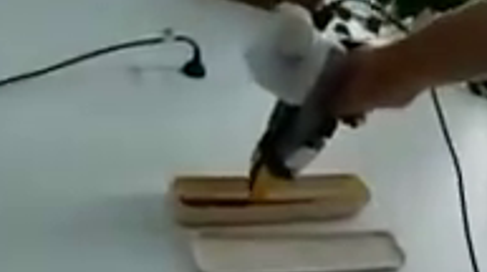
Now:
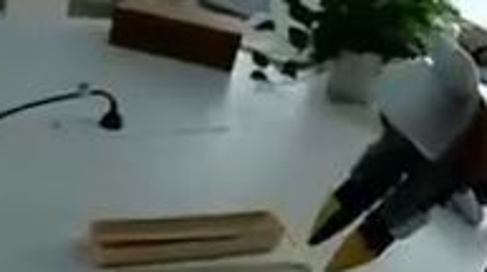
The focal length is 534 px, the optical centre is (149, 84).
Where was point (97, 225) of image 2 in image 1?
[179, 181]
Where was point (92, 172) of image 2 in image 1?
[173, 123]
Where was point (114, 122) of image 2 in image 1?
[197, 70]
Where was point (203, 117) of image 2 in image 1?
hidden
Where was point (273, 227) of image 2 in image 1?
[359, 193]
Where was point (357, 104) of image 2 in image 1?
hidden
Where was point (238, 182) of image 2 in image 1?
hidden
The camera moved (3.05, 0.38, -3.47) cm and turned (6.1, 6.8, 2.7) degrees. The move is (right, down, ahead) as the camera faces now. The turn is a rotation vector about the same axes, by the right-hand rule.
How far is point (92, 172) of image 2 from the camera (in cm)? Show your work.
Match in image 1: (173, 123)
Lens distortion: small
Corrected for the turn = (173, 123) rotated by (-6.1, -6.8, -2.7) degrees = (113, 181)
Shift in x = 113 - 92 = 21 px
Pixels from centre = 113 - 149 = -36 px
Depth = (focal length * move right - pixels from centre * move ahead) / shift = (534 * 3.05 - (-36) * (-3.47)) / 21 = (1628.7 - 124.92) / 21 = 1503.78 / 21 = 71.6 cm
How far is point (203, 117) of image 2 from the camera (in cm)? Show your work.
Match in image 1: hidden, so can't triangulate
Depth by eye ≈ 94.5 cm
